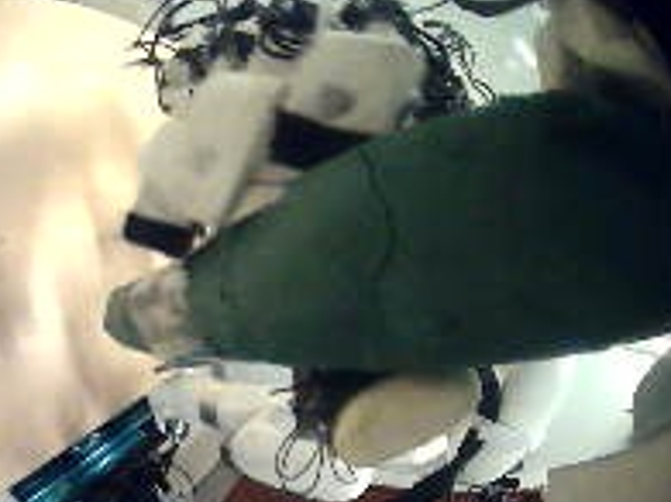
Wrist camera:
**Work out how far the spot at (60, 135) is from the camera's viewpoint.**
0.225 m

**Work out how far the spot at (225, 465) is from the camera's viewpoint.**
1.252 m

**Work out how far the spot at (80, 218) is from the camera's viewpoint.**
0.260 m

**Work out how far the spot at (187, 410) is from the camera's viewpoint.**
0.367 m

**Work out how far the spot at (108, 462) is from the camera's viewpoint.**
0.237 m

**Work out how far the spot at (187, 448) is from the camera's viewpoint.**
1.105 m

